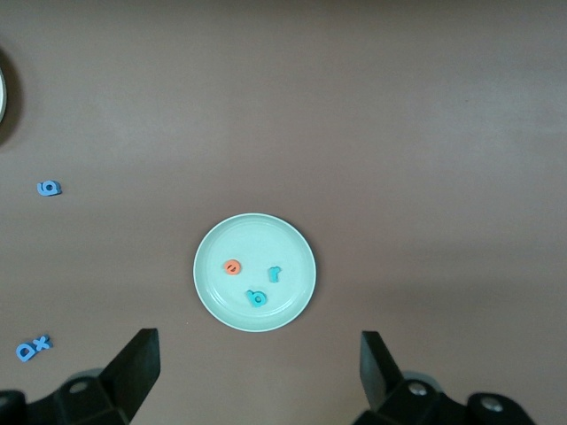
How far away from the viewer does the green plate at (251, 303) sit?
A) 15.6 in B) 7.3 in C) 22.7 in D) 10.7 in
C
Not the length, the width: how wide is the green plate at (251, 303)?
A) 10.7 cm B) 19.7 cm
B
